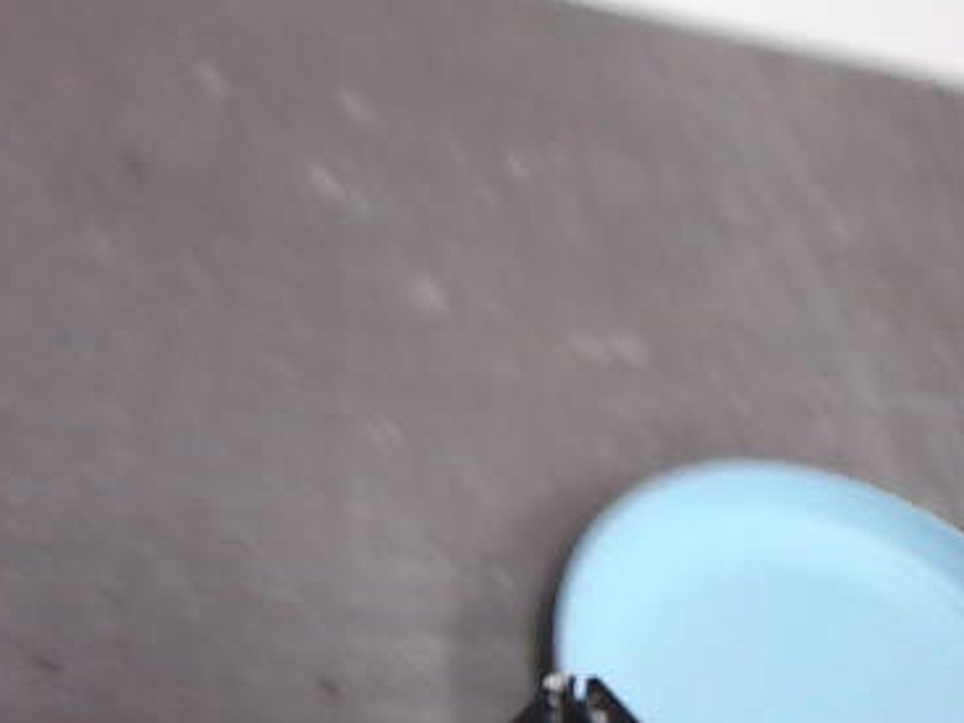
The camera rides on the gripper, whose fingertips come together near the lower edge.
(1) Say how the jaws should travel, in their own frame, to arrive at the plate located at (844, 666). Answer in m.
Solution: right by 0.090; down by 0.127; forward by 0.237
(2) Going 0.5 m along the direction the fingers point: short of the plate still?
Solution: no
